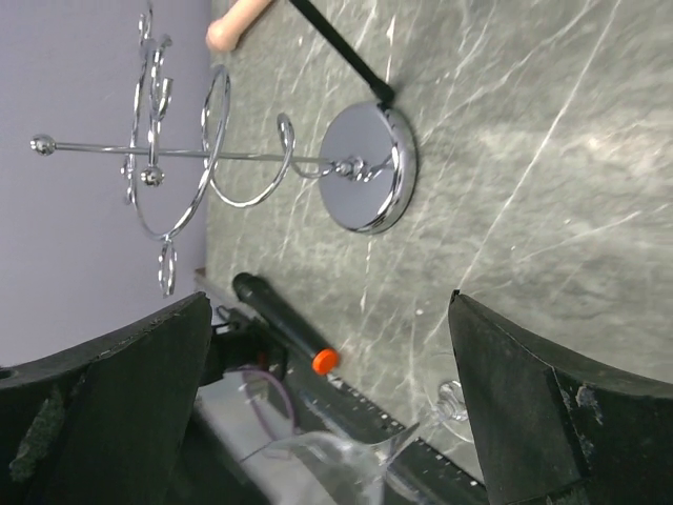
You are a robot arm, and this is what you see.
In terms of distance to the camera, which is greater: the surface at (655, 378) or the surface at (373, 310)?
The surface at (373, 310) lies farther out.
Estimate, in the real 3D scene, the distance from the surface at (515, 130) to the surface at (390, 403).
~31.5 cm
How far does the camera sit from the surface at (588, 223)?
About 29.7 cm.
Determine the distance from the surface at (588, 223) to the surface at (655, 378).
It's about 11.1 cm.
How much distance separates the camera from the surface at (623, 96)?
Somewhere near 27.5 cm.
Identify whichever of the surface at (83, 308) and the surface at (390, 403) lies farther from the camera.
The surface at (83, 308), by depth.
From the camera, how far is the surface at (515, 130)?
About 33.5 cm from the camera.
